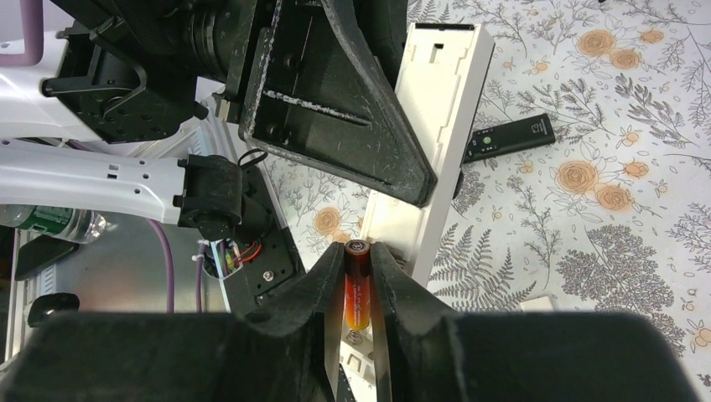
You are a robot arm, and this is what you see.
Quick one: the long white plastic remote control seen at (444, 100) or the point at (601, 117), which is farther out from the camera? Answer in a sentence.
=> In terms of distance to the camera, between the point at (601, 117) and the long white plastic remote control seen at (444, 100) the larger belongs to the point at (601, 117).
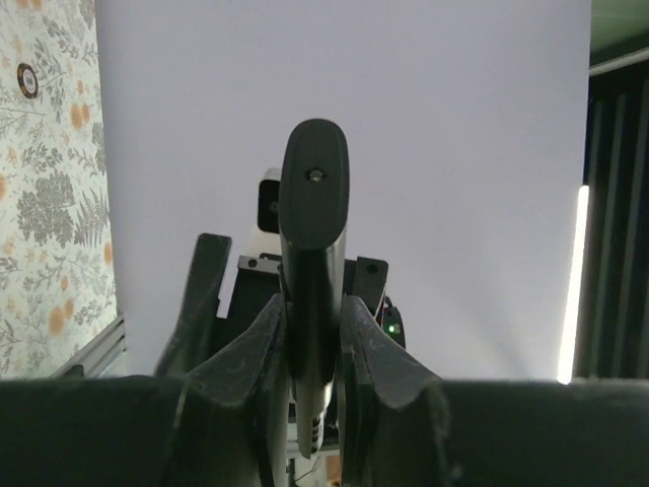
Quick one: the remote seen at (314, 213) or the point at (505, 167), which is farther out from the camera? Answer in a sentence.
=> In terms of distance to the camera, between the point at (505, 167) and the remote seen at (314, 213) the larger belongs to the point at (505, 167).
